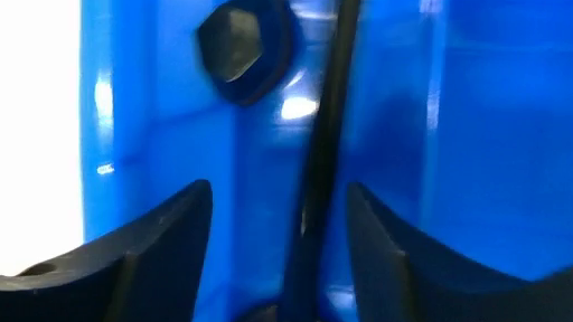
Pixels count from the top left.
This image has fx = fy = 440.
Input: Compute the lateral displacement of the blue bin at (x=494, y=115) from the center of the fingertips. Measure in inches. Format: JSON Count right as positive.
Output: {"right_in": 3.2}
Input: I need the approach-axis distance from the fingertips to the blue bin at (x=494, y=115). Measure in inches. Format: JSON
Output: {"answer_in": 1.2}
